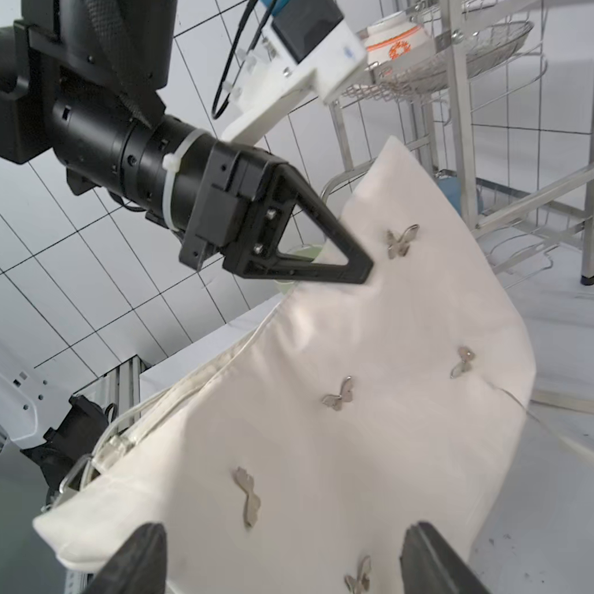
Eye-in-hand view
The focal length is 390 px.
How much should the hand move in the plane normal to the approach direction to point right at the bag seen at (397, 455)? 70mm right, 93mm down
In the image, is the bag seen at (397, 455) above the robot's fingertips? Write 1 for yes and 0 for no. 1
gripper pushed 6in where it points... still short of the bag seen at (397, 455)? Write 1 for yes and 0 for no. 0
